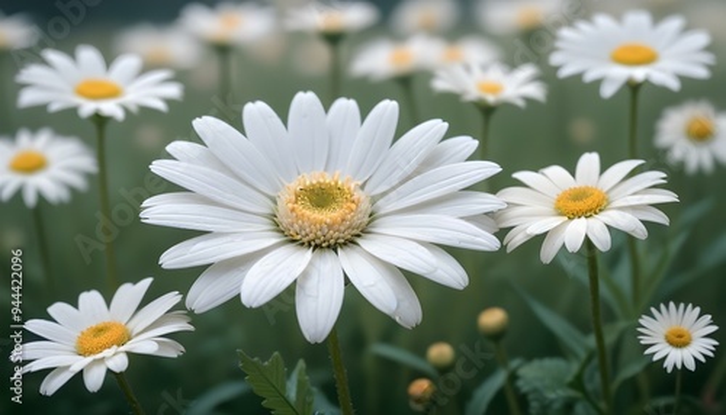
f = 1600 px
Judging from the image, the white daisy flower at column 321, row 209 is about 3.0 in long.
The green leaf at column 558, row 325 appears at a camera distance of 14.9 in.
The yellow pollen disc at column 323, row 209 is approximately 0.8 in in width.
The camera sees the yellow pollen disc at column 323, row 209 at a depth of 13.3 in.
